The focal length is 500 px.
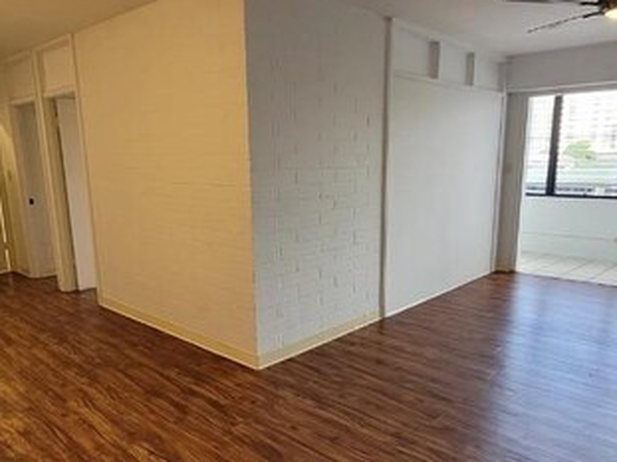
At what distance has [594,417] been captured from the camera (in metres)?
2.82

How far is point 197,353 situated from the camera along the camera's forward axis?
152 inches

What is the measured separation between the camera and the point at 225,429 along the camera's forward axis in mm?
2748

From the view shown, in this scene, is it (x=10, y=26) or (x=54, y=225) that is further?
(x=54, y=225)

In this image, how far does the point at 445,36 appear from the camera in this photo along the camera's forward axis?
5026mm

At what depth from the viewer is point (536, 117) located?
7.72 meters

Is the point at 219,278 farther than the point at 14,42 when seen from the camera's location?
No

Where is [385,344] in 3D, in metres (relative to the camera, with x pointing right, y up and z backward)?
(0.64, -0.95, -4.01)

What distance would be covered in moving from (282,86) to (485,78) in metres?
3.26

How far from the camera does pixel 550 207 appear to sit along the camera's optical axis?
302 inches

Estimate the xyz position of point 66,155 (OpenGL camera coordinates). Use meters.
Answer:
(-2.70, 0.80, -5.69)

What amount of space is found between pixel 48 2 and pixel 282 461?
12.1 feet

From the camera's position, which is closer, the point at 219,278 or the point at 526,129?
the point at 219,278

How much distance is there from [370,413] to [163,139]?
259 centimetres

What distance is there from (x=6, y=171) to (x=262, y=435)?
567 cm

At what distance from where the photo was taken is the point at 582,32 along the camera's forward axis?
16.2 feet

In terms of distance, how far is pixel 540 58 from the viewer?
232 inches

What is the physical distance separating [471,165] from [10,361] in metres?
4.94

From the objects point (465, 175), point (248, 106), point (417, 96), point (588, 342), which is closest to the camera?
point (248, 106)

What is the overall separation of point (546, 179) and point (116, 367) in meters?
6.85

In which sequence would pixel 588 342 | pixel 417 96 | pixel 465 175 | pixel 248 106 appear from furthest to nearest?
pixel 465 175
pixel 417 96
pixel 588 342
pixel 248 106

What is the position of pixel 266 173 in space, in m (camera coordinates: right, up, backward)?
(-0.28, 0.37, -3.46)

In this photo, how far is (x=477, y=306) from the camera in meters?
5.05
